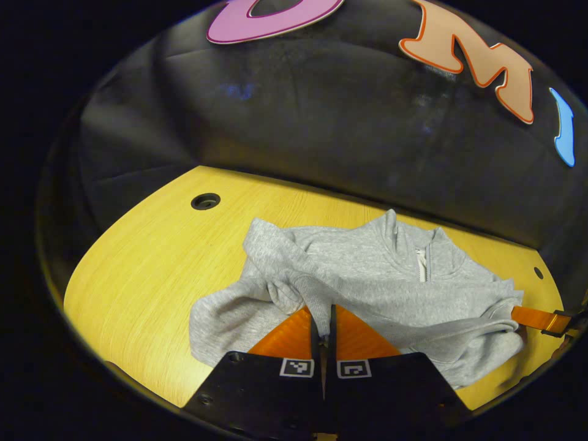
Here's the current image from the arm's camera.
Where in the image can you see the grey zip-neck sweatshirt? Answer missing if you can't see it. [376, 275]
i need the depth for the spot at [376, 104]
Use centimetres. 22.3 cm
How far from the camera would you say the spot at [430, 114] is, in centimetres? 20.3 cm
